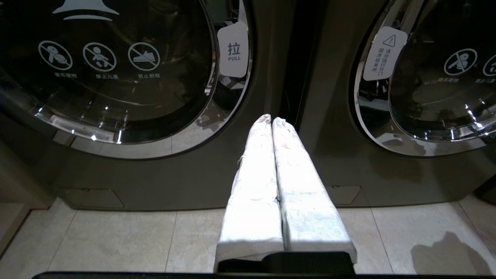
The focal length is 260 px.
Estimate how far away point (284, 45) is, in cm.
45.7
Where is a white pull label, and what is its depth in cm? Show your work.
Pixel: (390, 40)
Opposite edges: (373, 80), (395, 29)
Size in the image = √((395 − 373)² + (80 − 29)²) = 56 px
True size ≈ 9.1 cm
Depth = focal length × true size / size in the image = 260 × 9.1 / 56 = 42.2 cm
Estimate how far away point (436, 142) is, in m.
0.607
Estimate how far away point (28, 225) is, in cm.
81.4
